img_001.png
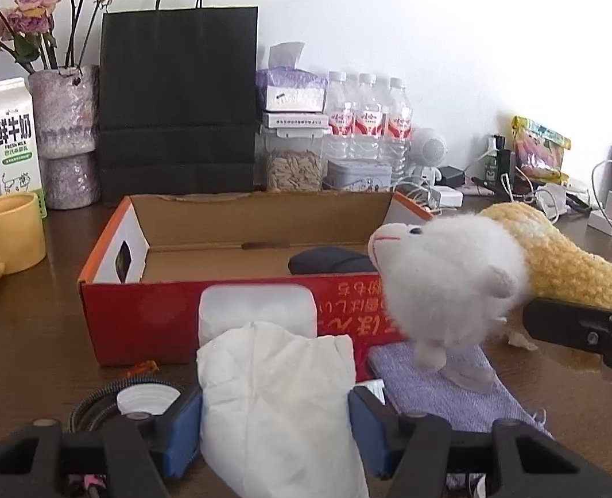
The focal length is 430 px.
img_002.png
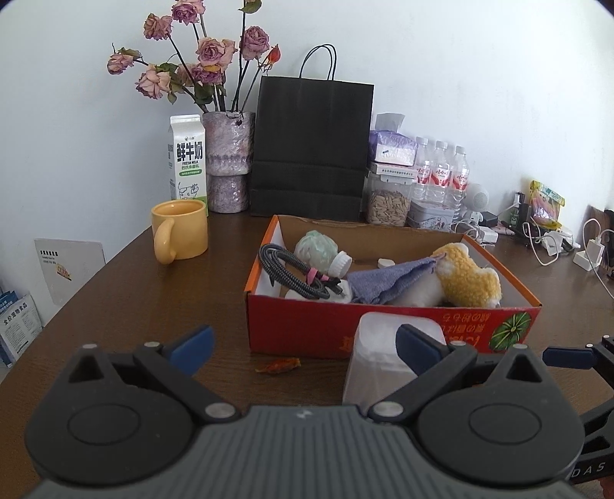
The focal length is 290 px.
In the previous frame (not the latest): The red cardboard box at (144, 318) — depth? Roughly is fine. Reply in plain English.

Roughly 28 centimetres.

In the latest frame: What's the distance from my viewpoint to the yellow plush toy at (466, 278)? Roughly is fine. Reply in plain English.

Estimated at 27 centimetres.

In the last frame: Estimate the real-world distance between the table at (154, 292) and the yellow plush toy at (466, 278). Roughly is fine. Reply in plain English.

Approximately 38 centimetres.

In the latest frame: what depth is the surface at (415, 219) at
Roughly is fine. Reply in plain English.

Around 66 centimetres.

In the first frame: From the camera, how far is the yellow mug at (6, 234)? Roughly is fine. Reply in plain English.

It's roughly 40 centimetres from the lens.

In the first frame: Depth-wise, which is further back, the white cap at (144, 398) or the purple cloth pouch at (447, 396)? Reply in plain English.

The farther one is the purple cloth pouch.

